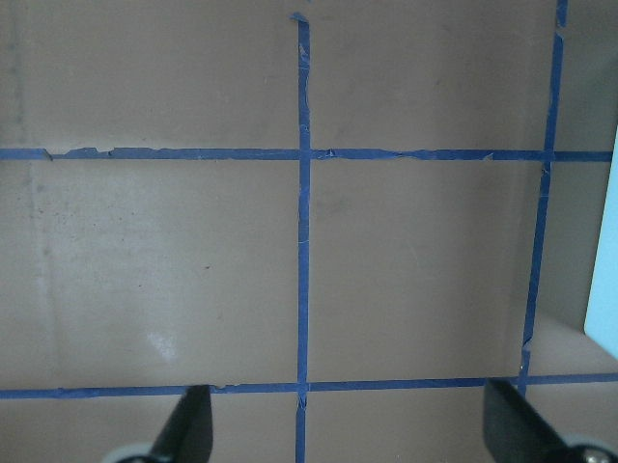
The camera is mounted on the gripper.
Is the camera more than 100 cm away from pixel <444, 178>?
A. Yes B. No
B
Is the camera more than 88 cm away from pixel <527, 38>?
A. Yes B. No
B
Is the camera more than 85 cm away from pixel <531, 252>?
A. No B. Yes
A
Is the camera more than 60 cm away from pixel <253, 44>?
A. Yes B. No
B
